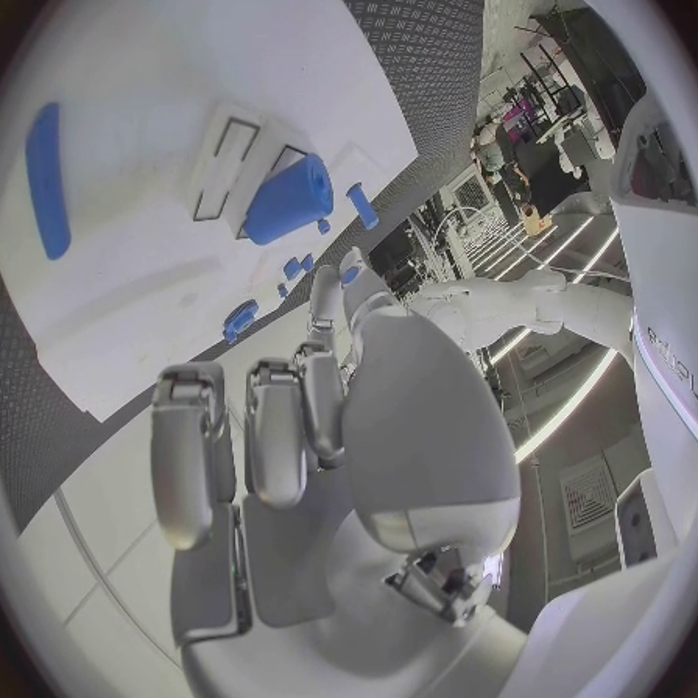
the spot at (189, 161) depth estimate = 2.8in
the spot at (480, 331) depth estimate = 13.6in
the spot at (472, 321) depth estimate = 13.4in
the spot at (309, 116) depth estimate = 4.1in
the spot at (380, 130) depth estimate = 6.3in
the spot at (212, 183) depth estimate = 3.5in
